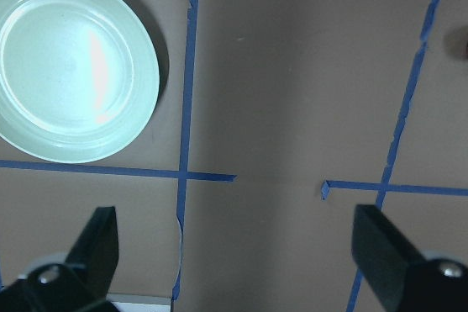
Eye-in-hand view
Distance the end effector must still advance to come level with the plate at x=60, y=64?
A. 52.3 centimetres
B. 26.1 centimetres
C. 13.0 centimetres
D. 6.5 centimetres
B
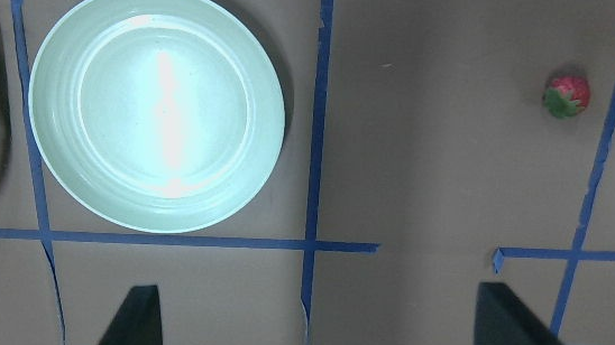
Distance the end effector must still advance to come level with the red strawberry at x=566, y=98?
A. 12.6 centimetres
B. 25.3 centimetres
B
